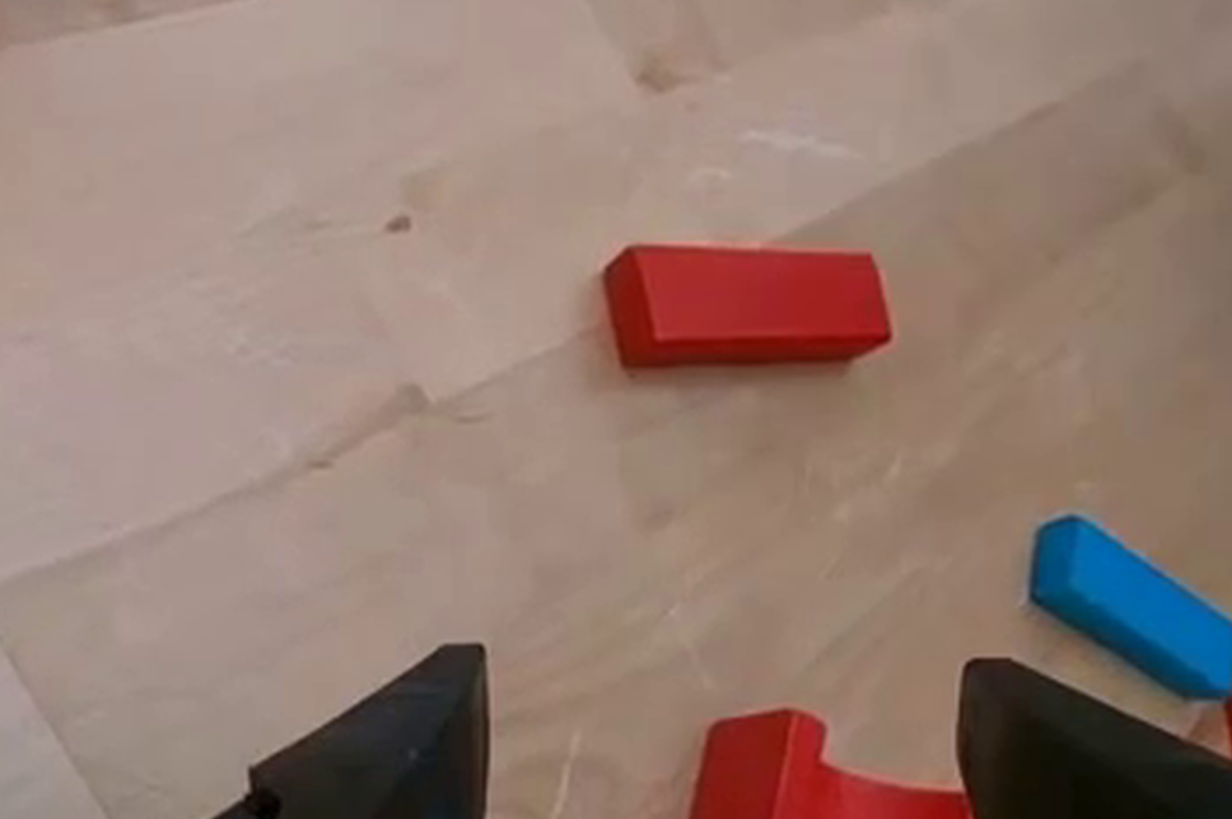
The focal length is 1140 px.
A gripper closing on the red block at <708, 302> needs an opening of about 0.027 m.
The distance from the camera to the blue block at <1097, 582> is 0.316 m.
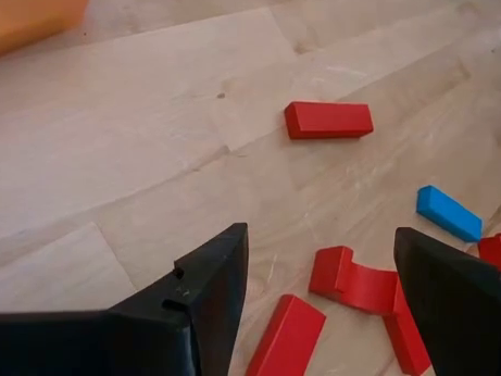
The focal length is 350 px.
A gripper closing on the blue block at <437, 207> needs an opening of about 0.027 m.
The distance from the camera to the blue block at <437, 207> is 0.316 m.
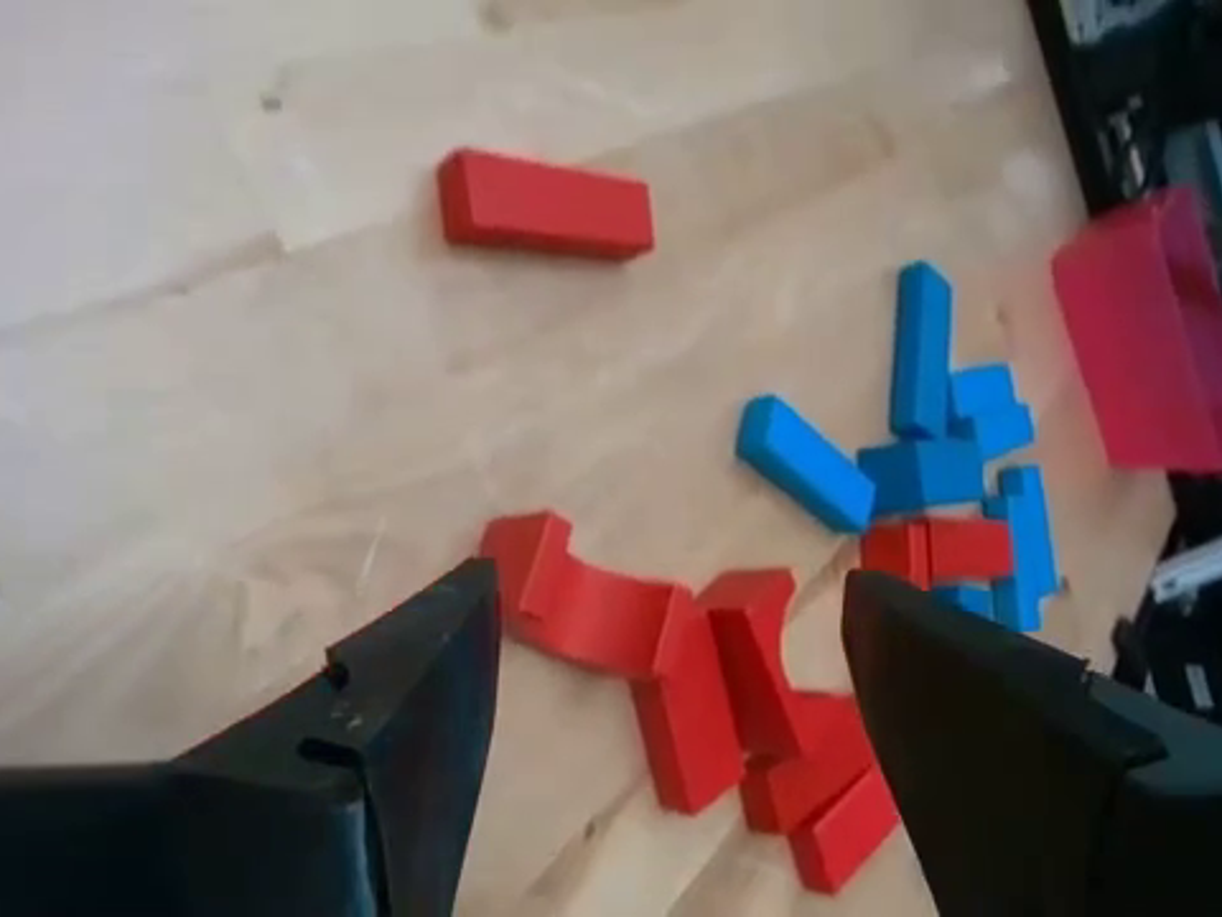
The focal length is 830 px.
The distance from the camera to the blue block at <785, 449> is 0.324 m.
